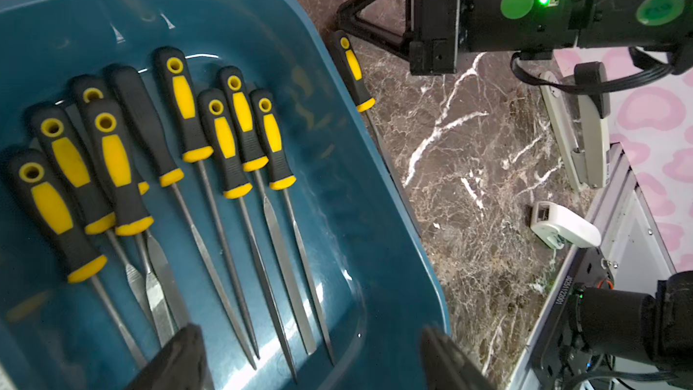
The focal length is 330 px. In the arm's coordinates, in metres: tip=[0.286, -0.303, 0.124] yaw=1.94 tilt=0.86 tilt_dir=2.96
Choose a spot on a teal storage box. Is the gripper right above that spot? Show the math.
Teal storage box: pixel (385, 374)
Spot straight below the gripper: (211, 295)
Offset right in the image ≈ 0.097 m
Offset up in the image ≈ -0.045 m
Image right, in the arm's axes = (cos(yaw), sin(yaw)) = (cos(1.94), sin(1.94)) = (-0.361, 0.933)
Image up, in the arm's axes = (-sin(yaw), cos(yaw)) = (-0.933, -0.361)
Move = offset right × image right + offset up × image up = 0.097 × (-0.361, 0.933) + (-0.045) × (-0.933, -0.361) = (0.007, 0.107) m
New position = tip + move = (0.286, -0.303) + (0.007, 0.107) = (0.293, -0.196) m
Distance to move = √(0.007² + 0.107²) = 0.107 m
Lined up (within 0.02 m)? 0.107 ≥ 0.02, so no
